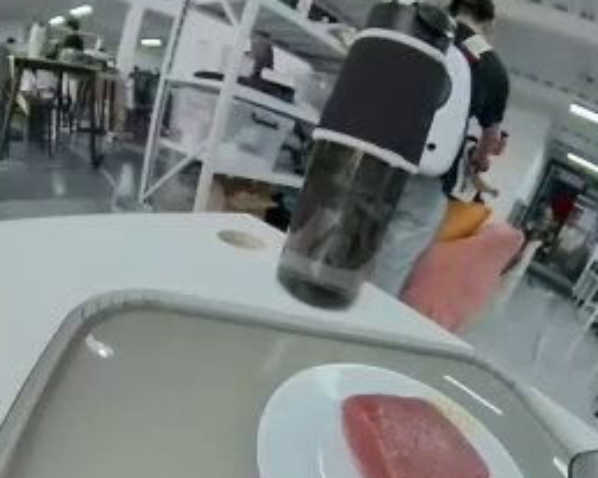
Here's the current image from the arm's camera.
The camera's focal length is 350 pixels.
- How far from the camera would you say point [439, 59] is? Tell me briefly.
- 25.3cm or so.
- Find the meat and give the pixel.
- [413, 451]
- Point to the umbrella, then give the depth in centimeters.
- I can't spot any umbrella.
